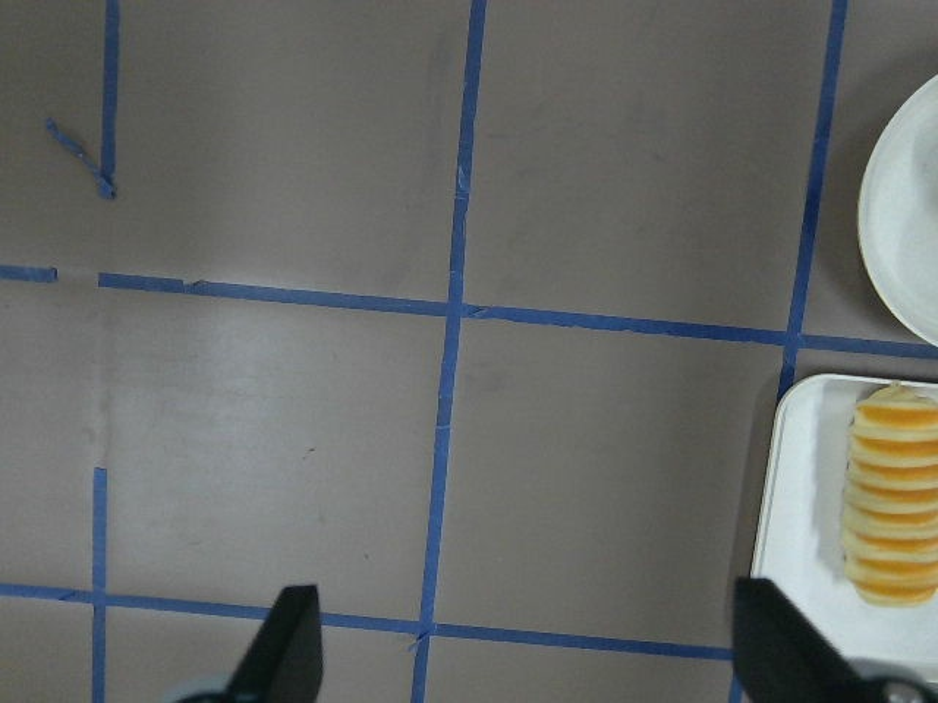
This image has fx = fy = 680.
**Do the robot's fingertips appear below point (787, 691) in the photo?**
No.

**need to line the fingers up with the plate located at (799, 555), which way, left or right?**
Looks like right.

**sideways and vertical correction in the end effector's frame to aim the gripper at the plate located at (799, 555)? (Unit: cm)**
You'd move 22.3 cm right and 12.3 cm down.

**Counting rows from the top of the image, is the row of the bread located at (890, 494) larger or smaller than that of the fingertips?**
The row number is smaller for the bread located at (890, 494).

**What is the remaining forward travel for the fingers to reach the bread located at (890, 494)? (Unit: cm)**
Close to 28.7 cm.

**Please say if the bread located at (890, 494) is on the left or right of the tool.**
Right, judging by the image.

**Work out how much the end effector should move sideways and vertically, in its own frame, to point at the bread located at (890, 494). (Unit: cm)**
Shift 26.3 cm right and 6.5 cm down.

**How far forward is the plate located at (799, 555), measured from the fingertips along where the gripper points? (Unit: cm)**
Approx. 32.4 cm.

